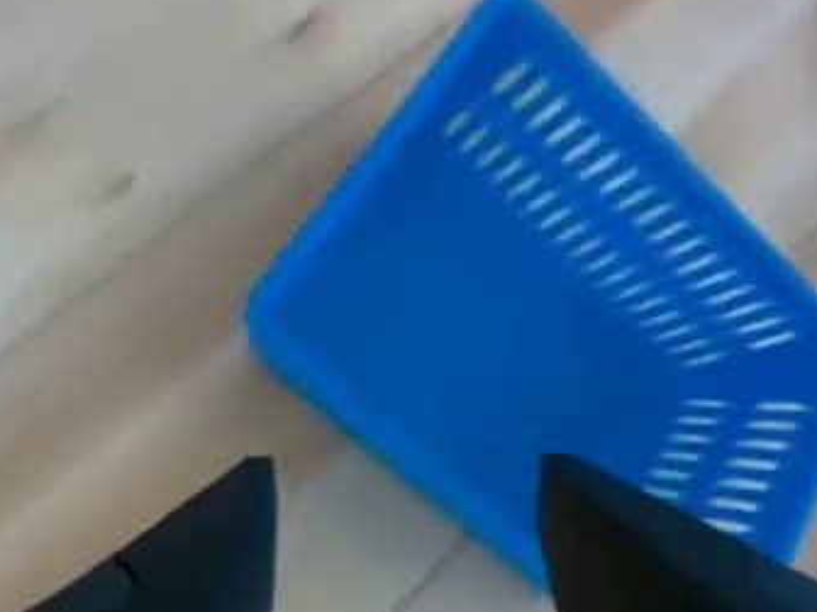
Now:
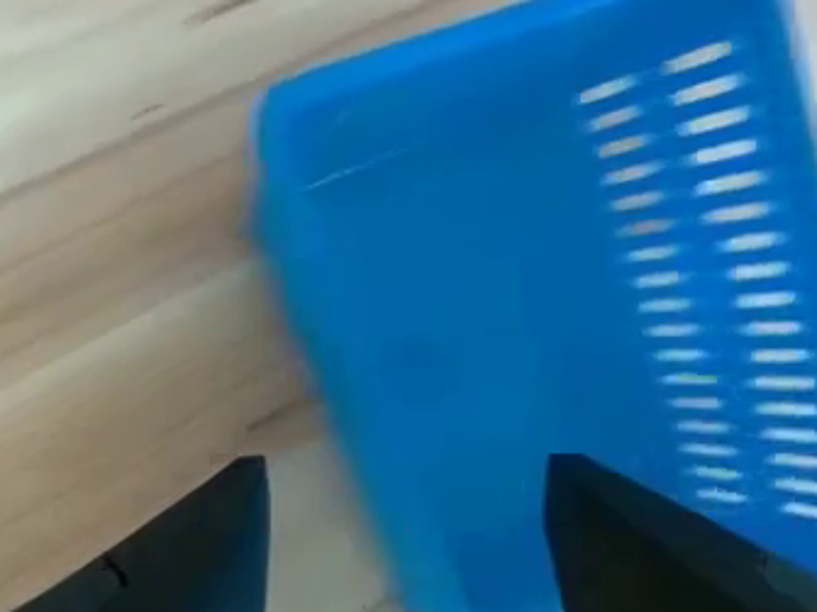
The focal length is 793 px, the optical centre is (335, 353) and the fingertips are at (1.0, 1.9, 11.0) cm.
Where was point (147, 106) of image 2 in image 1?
[74, 279]
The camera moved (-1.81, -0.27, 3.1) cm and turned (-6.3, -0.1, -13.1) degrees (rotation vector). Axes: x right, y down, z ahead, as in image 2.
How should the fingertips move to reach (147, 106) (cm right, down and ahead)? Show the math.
Same point in image 1: (74, 279)
Lens distortion: small
Without the rotation = (74, 279) rotated by (6.3, 0.1, 13.1) degrees = (104, 132)
Disparity in x = 104 − 147 = -43 px
Pixels from centre = 104 − 335 = -231 px
Depth = (focal length × move right − pixels from centre × move ahead) ÷ disparity = (793 × (-1.81) − (-231) × 3.1) ÷ (-43) = (-1435.33 − (-716.1)) ÷ (-43) = -719.23 ÷ (-43) = 16.7 cm
Right of the camera = (x − centre x) × depth ÷ focal length = (147 − 335) × 16.7 ÷ 793 = -4.0 cm
Down from the camera = (y − centre y) × depth ÷ focal length = (106 − 353) × 16.7 ÷ 793 = -5.2 cm
From the fingertips = (right, down, depth) − fingertips = (-4.0, -5.2, 16.7) − (1.0, 1.9, 11.0) = (-5.0, -7.1, 5.7) cm
Would the fingertips close on that exact spot? no
